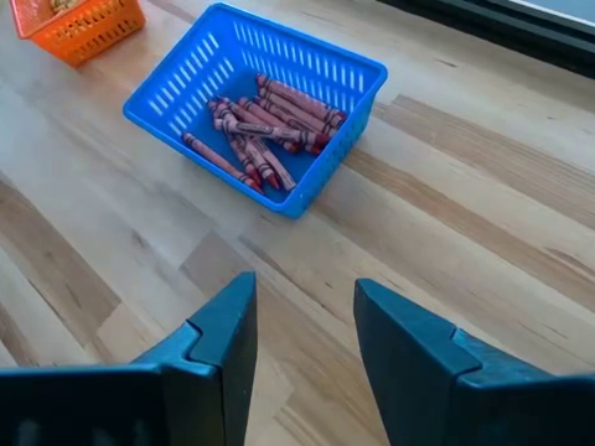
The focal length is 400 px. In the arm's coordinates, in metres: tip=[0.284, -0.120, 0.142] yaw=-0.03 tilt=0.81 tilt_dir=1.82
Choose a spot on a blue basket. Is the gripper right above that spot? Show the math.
Blue basket: pixel (236, 45)
Where the gripper would land: (367, 350)
Offset right in the picture ≈ -0.080 m
Offset up in the picture ≈ 0.235 m
Picture right, in the arm's axes = (cos(yaw), sin(yaw)) = (cos(-0.03), sin(-0.03)) = (1.000, -0.030)
Picture up, in the arm's axes = (-sin(yaw), cos(yaw)) = (0.030, 1.000)
Move = offset right * picture right + offset up * picture up = -0.080 * (1.000, -0.030) + 0.235 * (0.030, 1.000) = (-0.073, 0.237) m
Goal = tip + move = (0.284, -0.120) + (-0.073, 0.237) = (0.211, 0.117) m
Length of the move = sqrt((-0.073)^2 + 0.237^2) = 0.248 m
Lined up (within 0.02 m)? 0.248 >= 0.02, so no
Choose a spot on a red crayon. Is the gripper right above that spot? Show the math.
Red crayon: pixel (315, 107)
Where the gripper would land: (367, 350)
Offset right in the picture ≈ -0.021 m
Offset up in the picture ≈ 0.172 m
Picture right, in the arm's axes = (cos(yaw), sin(yaw)) = (cos(-0.03), sin(-0.03)) = (1.000, -0.030)
Picture up, in the arm's axes = (-sin(yaw), cos(yaw)) = (0.030, 1.000)
Move = offset right * picture right + offset up * picture up = -0.021 * (1.000, -0.030) + 0.172 * (0.030, 1.000) = (-0.016, 0.173) m
Goal = tip + move = (0.284, -0.120) + (-0.016, 0.173) = (0.268, 0.053) m
Length of the move = sqrt((-0.016)^2 + 0.173^2) = 0.174 m
Lined up (within 0.02 m)? 0.174 >= 0.02, so no
